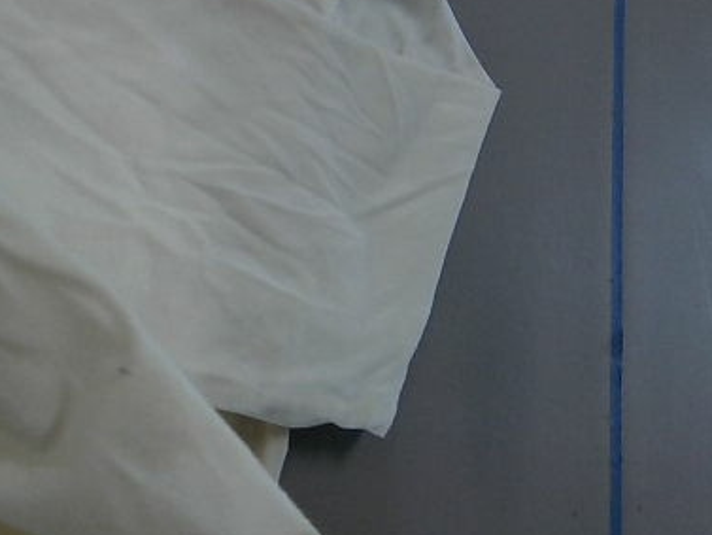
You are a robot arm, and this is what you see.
(1) I'm trying to tell which is farther from the camera, point [34, 409] or point [531, 414].
Solution: point [531, 414]
(2) distance from camera to point [420, 59]?
Solution: 15.4 inches
(3) Work out how far point [167, 63] is from the camera's viewpoint.
Solution: 11.2 inches
(4) Checking: how far is point [276, 222] from my camera right now?
Solution: 11.9 inches
(5) Looking at this photo, is point [53, 104] or point [53, 414] farther from where the picture was taken?
Solution: point [53, 104]
